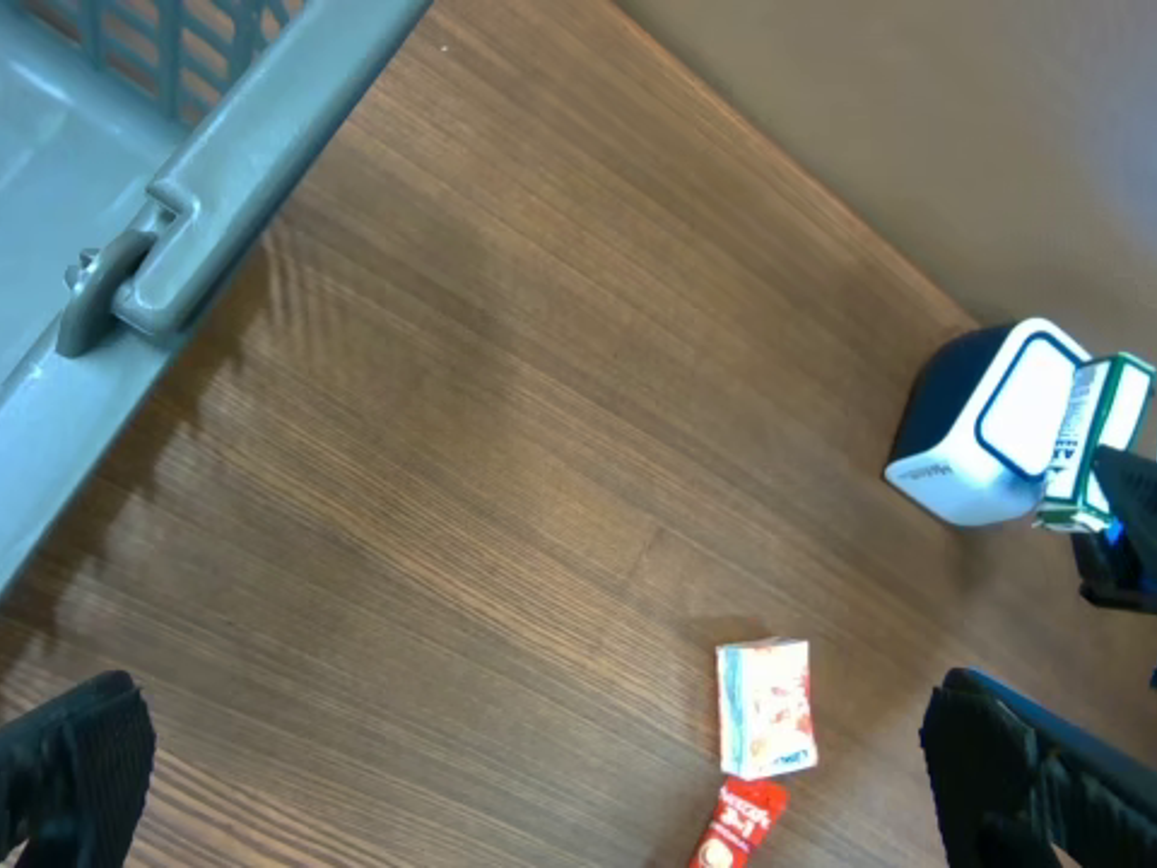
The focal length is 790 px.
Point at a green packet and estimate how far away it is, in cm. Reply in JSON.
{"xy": [1114, 377], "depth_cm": 43.6}
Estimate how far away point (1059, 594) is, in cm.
58.4
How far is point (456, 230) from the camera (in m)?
0.441
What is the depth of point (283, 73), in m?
0.208
